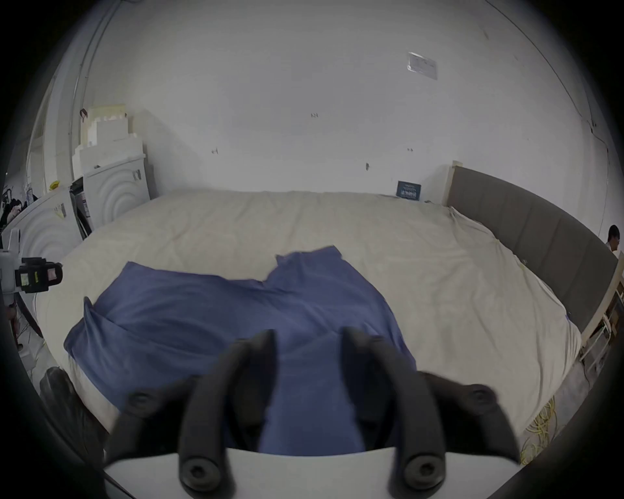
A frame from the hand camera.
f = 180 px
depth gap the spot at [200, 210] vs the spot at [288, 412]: 54.5 cm
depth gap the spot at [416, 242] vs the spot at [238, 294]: 21.9 cm
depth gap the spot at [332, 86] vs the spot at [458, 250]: 28.8 cm
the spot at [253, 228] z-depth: 57.0 cm
